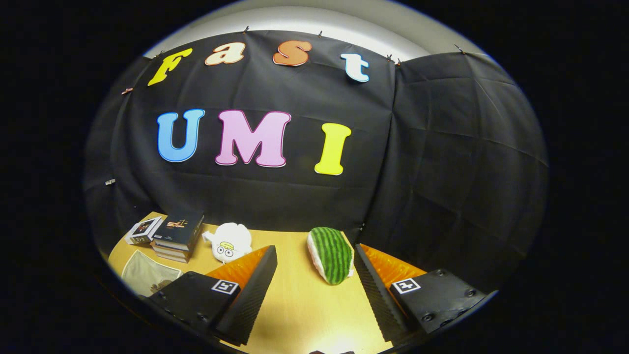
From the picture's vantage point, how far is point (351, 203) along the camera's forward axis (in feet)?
3.22

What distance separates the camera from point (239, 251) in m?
0.46

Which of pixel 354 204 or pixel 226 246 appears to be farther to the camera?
pixel 354 204

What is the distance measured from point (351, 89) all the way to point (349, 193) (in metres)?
0.70

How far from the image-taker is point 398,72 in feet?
2.44

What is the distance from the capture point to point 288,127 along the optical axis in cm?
72.9

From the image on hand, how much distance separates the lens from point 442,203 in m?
0.59

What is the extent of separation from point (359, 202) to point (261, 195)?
59.8 centimetres

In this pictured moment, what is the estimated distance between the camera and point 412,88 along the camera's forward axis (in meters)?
0.69

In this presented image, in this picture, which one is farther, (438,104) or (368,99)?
(368,99)

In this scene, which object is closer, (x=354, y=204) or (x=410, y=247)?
(x=410, y=247)

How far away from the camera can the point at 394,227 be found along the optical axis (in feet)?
2.80

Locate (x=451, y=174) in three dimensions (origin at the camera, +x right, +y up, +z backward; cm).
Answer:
(61.3, 4.5, -55.1)

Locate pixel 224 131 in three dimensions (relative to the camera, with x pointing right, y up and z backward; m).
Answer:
(-0.446, 0.285, -0.636)

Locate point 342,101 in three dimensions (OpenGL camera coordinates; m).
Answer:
(0.130, 0.510, -0.760)

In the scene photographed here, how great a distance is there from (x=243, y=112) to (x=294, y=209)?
25.14 inches

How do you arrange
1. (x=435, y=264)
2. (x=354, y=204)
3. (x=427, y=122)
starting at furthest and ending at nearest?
1. (x=354, y=204)
2. (x=427, y=122)
3. (x=435, y=264)

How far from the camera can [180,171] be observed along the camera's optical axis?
61.0 cm

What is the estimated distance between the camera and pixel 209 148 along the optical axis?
2.093ft

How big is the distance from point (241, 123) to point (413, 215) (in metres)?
1.02

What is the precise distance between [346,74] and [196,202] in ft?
3.84

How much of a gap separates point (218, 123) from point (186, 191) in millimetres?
441

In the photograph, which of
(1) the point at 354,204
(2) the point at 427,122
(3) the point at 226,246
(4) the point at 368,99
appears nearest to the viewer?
(3) the point at 226,246
